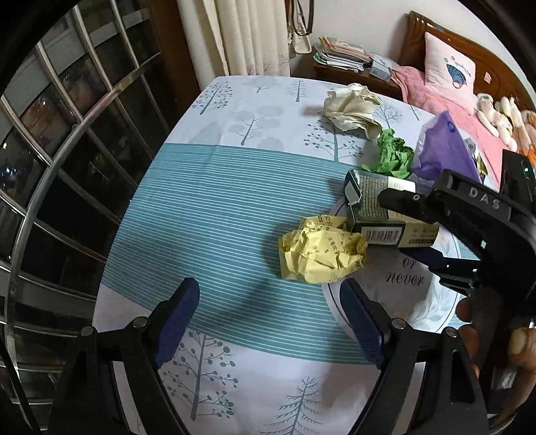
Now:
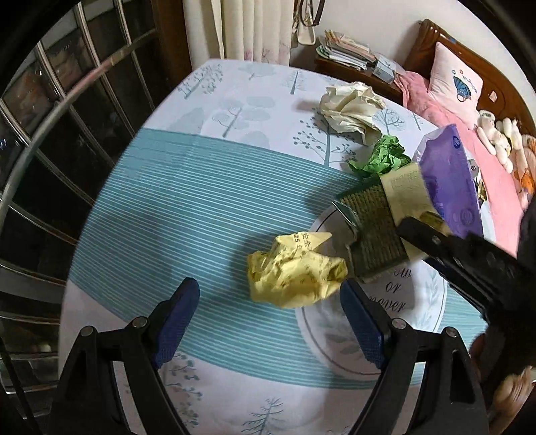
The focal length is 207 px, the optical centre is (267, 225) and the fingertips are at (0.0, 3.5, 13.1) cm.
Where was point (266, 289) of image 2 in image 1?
[295, 265]
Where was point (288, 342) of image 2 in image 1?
[318, 320]
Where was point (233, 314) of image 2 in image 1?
[265, 297]
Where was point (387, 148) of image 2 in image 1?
[392, 145]
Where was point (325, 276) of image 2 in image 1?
[348, 251]
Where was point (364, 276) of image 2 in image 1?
[383, 251]
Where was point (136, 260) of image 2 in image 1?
[171, 257]
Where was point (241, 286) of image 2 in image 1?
[271, 270]
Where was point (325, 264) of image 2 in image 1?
[347, 238]
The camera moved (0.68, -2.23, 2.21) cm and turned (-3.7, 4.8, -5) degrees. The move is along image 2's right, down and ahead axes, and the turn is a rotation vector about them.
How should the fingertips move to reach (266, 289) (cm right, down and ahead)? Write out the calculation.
Match in image 1: (295, 265)
Lens distortion: small
With the camera's turn undone = (295, 265) rotated by (3.7, -4.8, 5) degrees = (274, 253)
Disparity in y = 253 - 289 = -36 px
Pixels from centre = 253 - 225 = 28 px
Depth = (focal length * move down - pixels from centre * move ahead) / disparity = (207 * (-2.23) - 28 * 2.21) / (-36) = (-461.61 - 61.88) / (-36) = -523.49 / (-36) = 14.5 cm
Right of the camera ~ -0.1 cm
Down from the camera ~ 4.7 cm
Offset = (right, down, depth) - fingertips = (-0.1, 4.7, 14.5) - (0.0, 3.5, 13.1) = (-0.1, 1.2, 1.4) cm
Between the fingers? maybe
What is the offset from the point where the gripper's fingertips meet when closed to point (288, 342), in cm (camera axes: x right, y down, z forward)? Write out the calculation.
Match in image 1: (318, 320)
Lens distortion: too large to triangulate
Depth ~ 15.6 cm
Right of the camera ~ 1.8 cm
Down from the camera ~ 10.0 cm
Offset = (right, down, depth) - fingertips = (1.8, 10.0, 15.6) - (0.0, 3.5, 13.1) = (1.8, 6.5, 2.5) cm
Between the fingers? no
